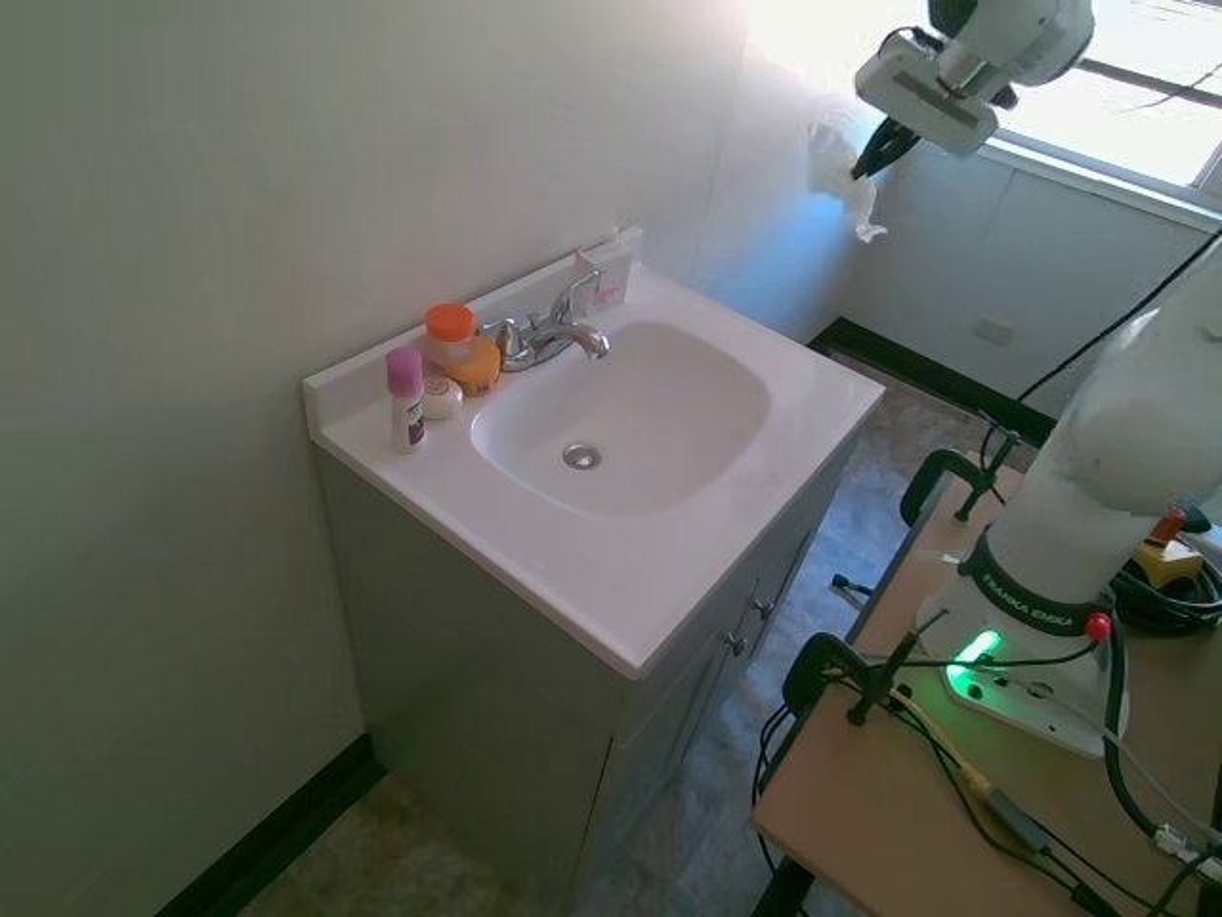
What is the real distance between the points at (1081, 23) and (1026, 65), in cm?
5.6
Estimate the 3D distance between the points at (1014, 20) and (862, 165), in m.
0.285
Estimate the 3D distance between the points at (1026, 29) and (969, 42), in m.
0.054
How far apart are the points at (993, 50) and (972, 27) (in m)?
0.036
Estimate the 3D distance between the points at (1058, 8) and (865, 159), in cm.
29.4
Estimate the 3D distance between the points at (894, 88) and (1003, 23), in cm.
17.5
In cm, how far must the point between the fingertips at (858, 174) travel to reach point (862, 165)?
2.3
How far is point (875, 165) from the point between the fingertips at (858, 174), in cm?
3.1
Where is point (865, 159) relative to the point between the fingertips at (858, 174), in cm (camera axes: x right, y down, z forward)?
0.0, -0.9, -3.0
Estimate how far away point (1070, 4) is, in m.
0.748
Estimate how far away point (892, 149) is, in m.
1.002
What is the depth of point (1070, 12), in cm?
74.9
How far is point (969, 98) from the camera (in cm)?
92.9
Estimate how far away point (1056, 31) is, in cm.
75.4
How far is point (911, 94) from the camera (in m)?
0.929
